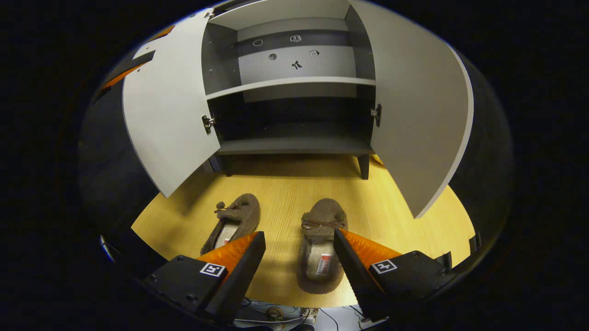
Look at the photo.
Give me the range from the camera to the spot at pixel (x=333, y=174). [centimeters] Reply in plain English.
The spot at pixel (x=333, y=174) is at a depth of 46.1 cm.
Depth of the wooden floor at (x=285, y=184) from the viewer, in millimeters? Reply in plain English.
Seen from the camera, the wooden floor at (x=285, y=184) lies at a depth of 440 mm.
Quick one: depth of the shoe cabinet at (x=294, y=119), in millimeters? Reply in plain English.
Looking through the camera, the shoe cabinet at (x=294, y=119) is about 600 mm away.
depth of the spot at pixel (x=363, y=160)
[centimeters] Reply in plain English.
From the lens, the spot at pixel (x=363, y=160) is about 39.9 cm away.
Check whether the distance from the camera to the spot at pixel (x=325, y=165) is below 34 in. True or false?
true
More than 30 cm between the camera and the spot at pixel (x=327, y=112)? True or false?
true
